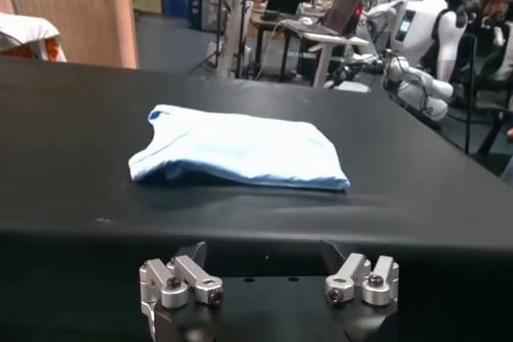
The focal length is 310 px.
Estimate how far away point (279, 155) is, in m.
0.436
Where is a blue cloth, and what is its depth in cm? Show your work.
Pixel: (257, 151)
Edges: (151, 143), (335, 151)
Span in pixels = √((335 - 151)² + (151 - 143)²) = 184 px
Actual span ≈ 27.1 cm
Distance = focal length × actual span / span in pixels = 310 × 27.1 / 184 = 45.7 cm
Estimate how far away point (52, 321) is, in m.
0.333
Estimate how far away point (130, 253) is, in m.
0.310
